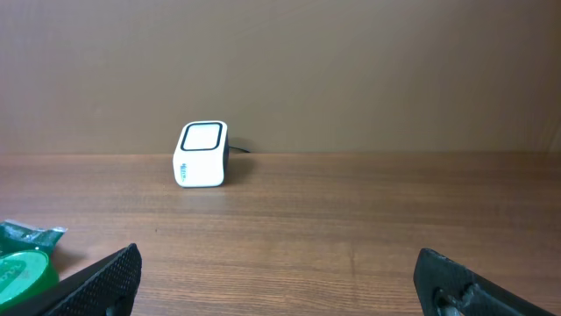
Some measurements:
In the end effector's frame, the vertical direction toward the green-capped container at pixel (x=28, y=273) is down.
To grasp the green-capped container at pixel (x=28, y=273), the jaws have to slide left.
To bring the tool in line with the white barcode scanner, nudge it left.
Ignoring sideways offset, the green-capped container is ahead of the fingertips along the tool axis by 0.101 m.
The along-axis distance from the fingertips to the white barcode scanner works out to 0.401 m.
